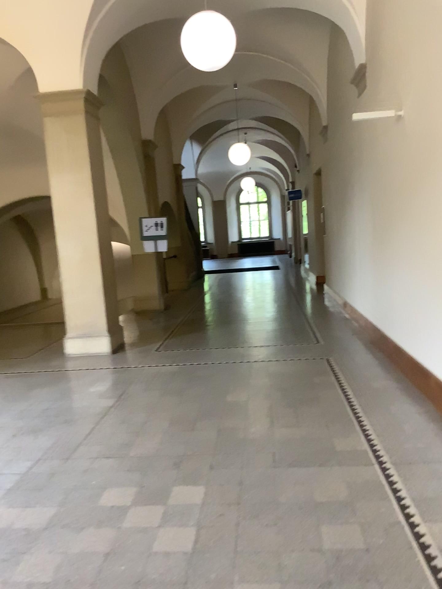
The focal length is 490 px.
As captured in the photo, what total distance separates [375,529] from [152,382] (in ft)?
9.62

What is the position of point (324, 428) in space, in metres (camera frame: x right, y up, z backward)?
(0.78, -1.05, -3.67)

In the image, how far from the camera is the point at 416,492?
2705 mm

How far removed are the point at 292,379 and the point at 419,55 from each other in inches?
118

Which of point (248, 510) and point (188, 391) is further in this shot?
point (188, 391)

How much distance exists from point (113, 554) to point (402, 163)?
3.61 m

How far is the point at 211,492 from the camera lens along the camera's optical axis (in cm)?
282

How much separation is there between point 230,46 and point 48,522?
12.8 feet

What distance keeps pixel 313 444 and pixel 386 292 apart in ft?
6.49

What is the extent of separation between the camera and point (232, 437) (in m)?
3.56

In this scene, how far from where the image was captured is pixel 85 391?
4.72 m

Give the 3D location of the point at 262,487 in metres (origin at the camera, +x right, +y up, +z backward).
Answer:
(0.25, -1.16, -2.85)

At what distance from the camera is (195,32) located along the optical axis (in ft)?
13.7

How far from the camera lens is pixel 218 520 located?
8.35 ft

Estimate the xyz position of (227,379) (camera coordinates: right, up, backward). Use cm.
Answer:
(8, -92, -492)

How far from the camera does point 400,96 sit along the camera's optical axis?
4.01 metres

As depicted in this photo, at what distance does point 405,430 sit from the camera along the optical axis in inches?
138

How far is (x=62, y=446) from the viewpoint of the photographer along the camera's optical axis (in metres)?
3.53

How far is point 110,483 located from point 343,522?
1.38 meters
